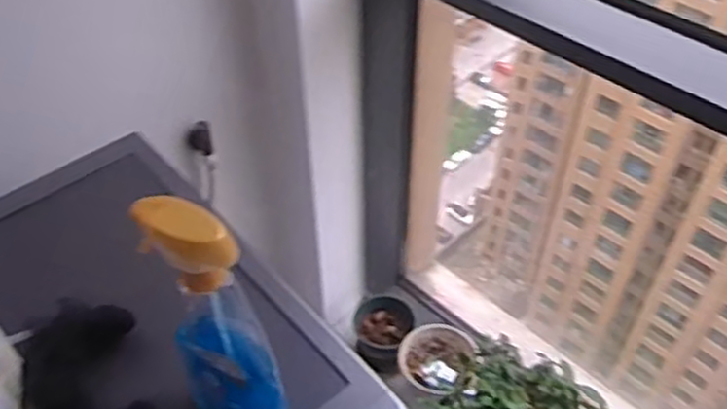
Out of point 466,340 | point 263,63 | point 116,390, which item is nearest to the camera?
point 116,390

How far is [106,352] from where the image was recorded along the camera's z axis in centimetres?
68.4

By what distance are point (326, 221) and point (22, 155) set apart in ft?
2.01

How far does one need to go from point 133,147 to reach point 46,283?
20.4 cm

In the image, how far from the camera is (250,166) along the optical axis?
138.8 centimetres

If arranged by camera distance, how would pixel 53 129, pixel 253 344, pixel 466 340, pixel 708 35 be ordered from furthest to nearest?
1. pixel 466 340
2. pixel 53 129
3. pixel 708 35
4. pixel 253 344

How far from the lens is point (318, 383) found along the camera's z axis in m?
0.68

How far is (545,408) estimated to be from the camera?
50.90 inches

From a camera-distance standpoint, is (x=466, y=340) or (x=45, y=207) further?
(x=466, y=340)

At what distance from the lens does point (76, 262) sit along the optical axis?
2.970ft

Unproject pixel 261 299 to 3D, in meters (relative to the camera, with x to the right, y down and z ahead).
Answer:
(-0.099, 0.092, 0.686)

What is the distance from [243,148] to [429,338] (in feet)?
1.87

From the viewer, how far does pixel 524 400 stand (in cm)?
131.2

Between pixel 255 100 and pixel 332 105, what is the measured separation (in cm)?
15.7

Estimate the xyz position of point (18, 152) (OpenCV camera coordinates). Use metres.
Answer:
(-0.476, -0.071, 0.969)

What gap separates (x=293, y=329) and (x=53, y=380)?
0.23m

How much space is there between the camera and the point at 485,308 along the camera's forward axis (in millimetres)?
1740

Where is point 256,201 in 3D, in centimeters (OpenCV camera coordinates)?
(-21.8, -0.6, 144.2)

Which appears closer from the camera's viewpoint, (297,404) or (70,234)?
(297,404)

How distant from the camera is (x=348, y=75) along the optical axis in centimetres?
121.2

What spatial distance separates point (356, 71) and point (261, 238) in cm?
44.4

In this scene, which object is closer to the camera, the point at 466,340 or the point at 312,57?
the point at 312,57

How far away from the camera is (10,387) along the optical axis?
2.011 feet
